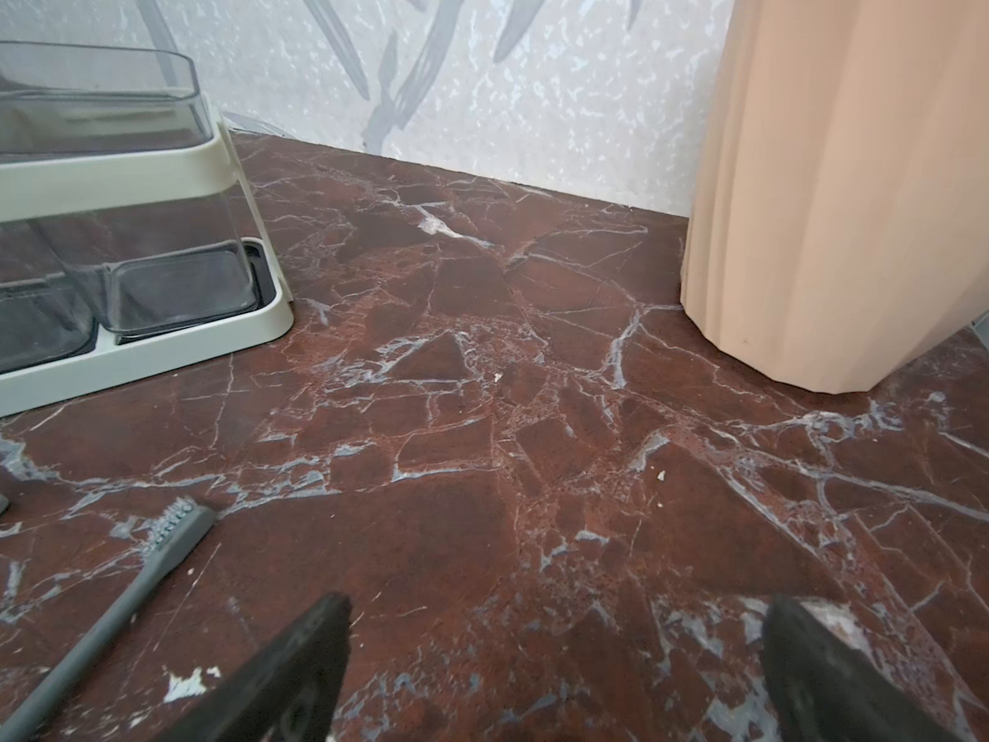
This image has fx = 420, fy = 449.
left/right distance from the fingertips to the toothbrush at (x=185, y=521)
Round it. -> 14cm to the left
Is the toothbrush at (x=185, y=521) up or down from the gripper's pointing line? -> down
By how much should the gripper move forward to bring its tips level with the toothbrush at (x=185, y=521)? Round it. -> 6cm
